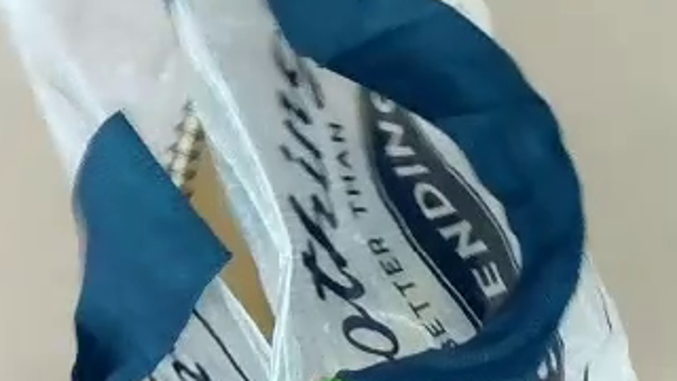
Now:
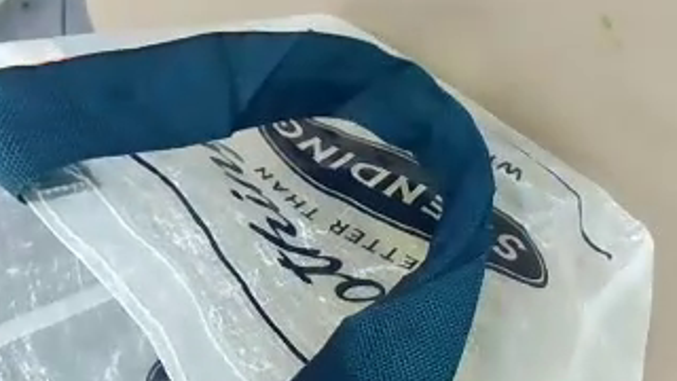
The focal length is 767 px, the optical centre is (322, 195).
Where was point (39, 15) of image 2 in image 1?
out of view
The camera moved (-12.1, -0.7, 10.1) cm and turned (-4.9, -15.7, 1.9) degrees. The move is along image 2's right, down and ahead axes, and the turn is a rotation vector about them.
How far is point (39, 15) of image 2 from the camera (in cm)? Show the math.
In image 1: out of view, so can't triangulate
Depth by eye ≈ 159.6 cm
